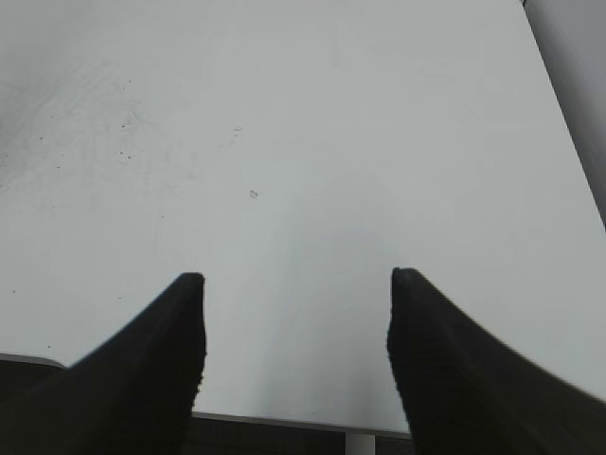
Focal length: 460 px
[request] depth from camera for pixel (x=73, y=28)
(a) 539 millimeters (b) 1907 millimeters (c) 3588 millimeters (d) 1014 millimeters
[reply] a
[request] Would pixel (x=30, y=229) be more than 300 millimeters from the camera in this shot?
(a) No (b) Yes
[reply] b
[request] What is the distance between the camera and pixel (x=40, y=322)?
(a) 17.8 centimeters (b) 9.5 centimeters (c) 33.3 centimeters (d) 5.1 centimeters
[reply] c
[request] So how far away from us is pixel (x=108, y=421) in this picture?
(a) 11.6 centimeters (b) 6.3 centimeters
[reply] b
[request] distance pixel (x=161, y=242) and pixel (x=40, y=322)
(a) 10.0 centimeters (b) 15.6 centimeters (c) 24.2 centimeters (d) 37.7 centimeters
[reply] a
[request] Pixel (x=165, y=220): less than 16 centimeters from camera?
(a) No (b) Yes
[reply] a
